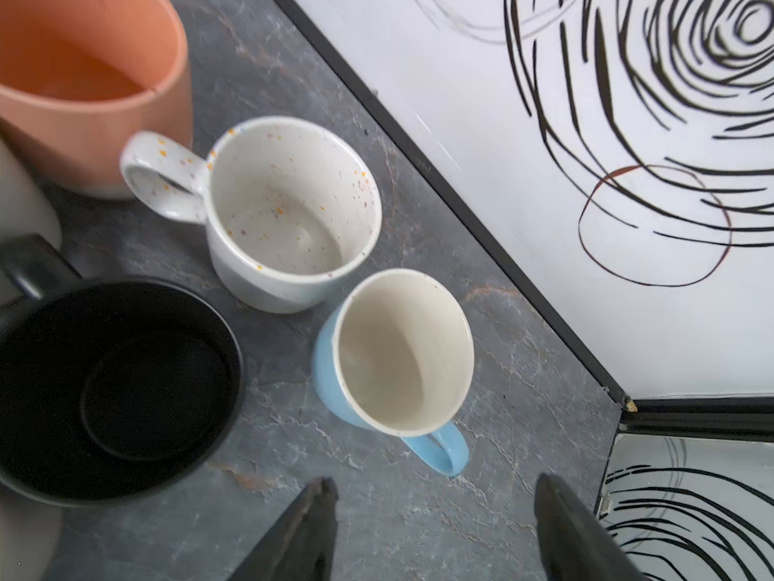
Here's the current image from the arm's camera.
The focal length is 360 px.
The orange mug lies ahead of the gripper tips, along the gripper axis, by seventeen centimetres.
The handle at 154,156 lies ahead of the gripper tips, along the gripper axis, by eleven centimetres.
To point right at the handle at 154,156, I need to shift thirteen centimetres to the left and six centimetres up.
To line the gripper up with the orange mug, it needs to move twenty centimetres to the left.
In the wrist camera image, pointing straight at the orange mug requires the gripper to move up.
